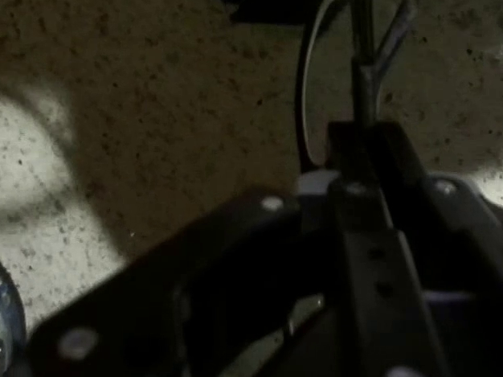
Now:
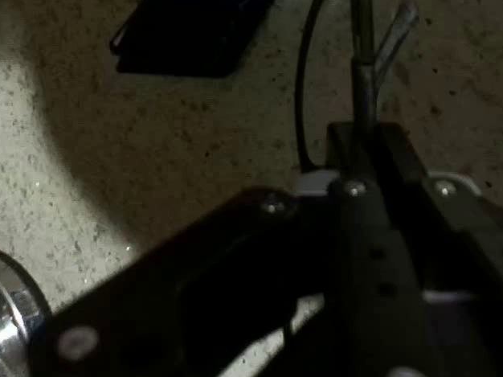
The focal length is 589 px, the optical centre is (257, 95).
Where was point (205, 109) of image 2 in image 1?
[263, 57]
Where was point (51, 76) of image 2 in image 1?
[32, 17]
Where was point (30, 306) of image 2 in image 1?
out of view
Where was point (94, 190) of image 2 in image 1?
[91, 145]
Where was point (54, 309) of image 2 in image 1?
[14, 274]
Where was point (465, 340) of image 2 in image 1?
on the gripper
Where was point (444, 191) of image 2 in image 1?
on the gripper
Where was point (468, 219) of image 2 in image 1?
on the gripper
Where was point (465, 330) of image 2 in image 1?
on the gripper
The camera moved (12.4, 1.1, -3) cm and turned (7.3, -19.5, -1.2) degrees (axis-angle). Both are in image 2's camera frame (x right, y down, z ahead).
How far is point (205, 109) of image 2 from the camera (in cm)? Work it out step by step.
In image 1: (263, 57)
Lens distortion: small
Without the rotation = (263, 57) rotated by (-7.3, 19.5, 1.2) degrees = (473, 135)
Parallax in x = 473 − 205 = 268 px
Pixels from centre = 473 − 257 = 216 px
Depth = (focal length × move right − pixels from centre × move ahead) ÷ parallax = (589 × 12.4 − 216 × (-3)) ÷ 268 = (7303.6 − (-648)) ÷ 268 = 7951.6 ÷ 268 = 29.7 cm
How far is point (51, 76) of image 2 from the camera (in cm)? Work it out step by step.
In image 1: (32, 17)
Lens distortion: small
Without the rotation = (32, 17) rotated by (-7.3, 19.5, 1.2) degrees = (244, 93)
Parallax in x = 244 − 51 = 193 px
Pixels from centre = 244 − 257 = -13 px
Depth = (focal length × move right − pixels from centre × move ahead) ÷ parallax = (589 × 12.4 − (-13) × (-3)) ÷ 193 = (7303.6 − 39) ÷ 193 = 7264.6 ÷ 193 = 37.6 cm
